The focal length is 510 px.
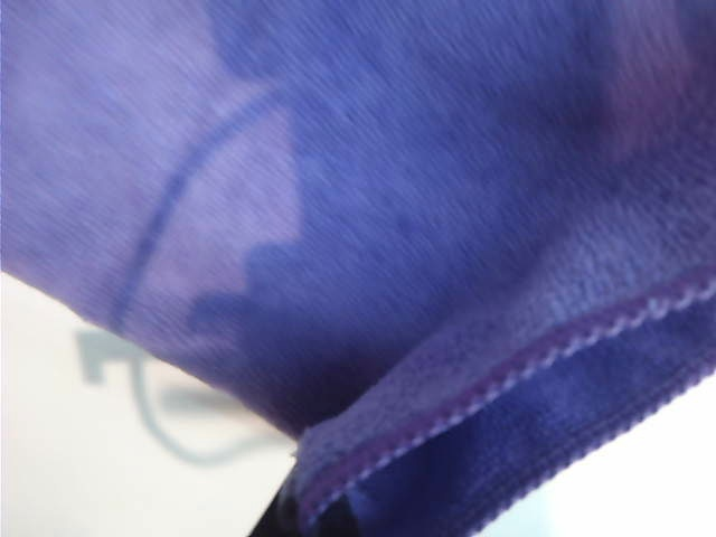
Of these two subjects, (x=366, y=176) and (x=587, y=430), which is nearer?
(x=587, y=430)

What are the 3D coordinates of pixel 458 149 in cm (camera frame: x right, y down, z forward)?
(2.5, -3.1, 13.4)

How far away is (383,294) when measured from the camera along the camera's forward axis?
0.457ft

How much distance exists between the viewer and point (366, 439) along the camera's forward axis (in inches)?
3.54

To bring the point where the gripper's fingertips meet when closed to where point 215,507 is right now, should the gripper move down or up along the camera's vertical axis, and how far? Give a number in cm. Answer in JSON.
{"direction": "down", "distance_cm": 4.7}

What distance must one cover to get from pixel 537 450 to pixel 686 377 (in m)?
0.032

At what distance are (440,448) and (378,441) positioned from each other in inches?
1.15

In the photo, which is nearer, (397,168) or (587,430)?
(587,430)

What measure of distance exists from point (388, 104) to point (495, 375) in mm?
76

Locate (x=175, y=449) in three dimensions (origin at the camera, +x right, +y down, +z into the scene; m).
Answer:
(-0.063, 0.061, 0.170)

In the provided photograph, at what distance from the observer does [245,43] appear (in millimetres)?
125

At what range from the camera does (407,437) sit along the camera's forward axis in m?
0.086

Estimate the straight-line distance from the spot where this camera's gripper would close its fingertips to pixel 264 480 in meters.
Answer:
0.092

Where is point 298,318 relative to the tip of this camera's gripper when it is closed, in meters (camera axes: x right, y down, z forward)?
(-0.009, -0.023, 0.044)

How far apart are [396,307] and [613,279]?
0.060 metres

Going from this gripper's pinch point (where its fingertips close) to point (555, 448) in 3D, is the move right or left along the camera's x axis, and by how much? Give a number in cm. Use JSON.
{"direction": "right", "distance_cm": 4.7}

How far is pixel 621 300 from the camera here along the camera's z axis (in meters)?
0.088

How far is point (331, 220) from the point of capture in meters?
0.136

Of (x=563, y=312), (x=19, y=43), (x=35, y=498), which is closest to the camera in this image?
(x=563, y=312)

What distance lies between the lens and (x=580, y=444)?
10.0 cm

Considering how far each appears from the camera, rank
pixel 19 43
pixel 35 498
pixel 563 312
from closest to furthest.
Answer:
pixel 563 312
pixel 19 43
pixel 35 498

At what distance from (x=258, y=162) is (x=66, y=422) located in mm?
108

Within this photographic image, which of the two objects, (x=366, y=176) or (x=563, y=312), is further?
(x=366, y=176)

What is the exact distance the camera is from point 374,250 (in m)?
0.138

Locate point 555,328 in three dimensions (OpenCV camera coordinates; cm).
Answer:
(3.4, 1.1, 9.0)

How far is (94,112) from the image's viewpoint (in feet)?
0.399

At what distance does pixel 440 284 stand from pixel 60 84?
104 mm
